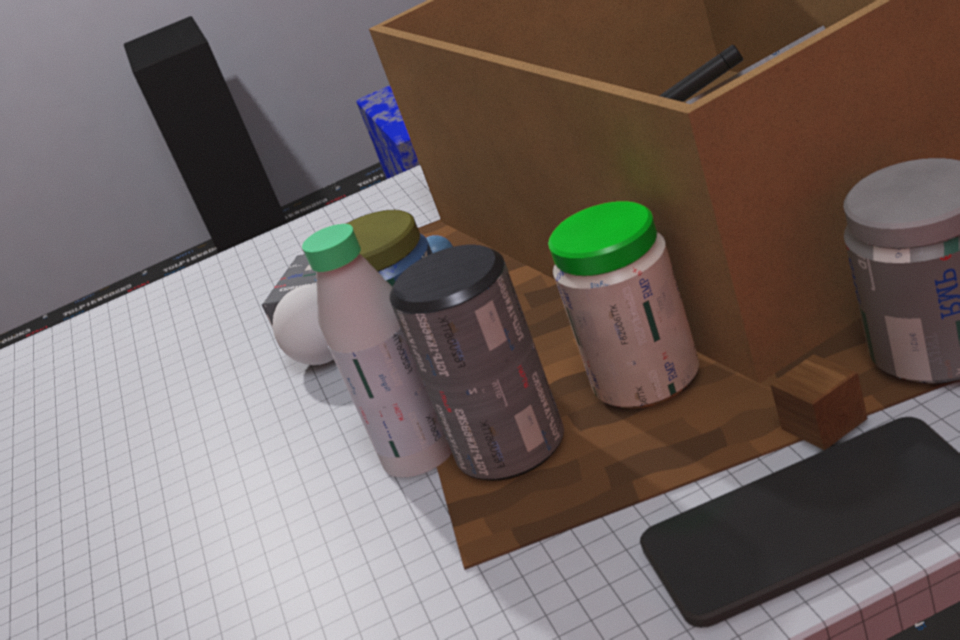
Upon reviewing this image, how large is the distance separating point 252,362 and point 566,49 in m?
0.363

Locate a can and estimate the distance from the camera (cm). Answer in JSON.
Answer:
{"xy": [478, 361], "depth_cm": 70.1}

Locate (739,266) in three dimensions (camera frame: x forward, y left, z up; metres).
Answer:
(0.712, -0.141, 0.029)

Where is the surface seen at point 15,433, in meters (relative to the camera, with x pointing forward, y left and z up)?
(1.002, 0.354, -0.087)

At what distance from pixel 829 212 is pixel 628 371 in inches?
5.61

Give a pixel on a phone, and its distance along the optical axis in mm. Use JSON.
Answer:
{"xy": [805, 521], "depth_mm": 627}

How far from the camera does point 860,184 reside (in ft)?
2.281

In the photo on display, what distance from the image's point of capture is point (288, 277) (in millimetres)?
1001

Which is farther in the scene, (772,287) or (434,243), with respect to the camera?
(434,243)

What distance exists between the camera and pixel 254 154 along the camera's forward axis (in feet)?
10.227

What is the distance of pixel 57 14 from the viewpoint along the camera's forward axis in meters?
3.331

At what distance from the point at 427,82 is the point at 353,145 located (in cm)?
281.6

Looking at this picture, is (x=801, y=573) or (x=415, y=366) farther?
(x=415, y=366)

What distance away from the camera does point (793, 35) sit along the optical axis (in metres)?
1.046

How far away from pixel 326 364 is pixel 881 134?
41.3cm

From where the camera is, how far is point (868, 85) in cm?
71.8

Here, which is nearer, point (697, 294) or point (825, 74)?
point (825, 74)

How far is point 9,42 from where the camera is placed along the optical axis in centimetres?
331.6

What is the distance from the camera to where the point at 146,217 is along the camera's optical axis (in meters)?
3.599
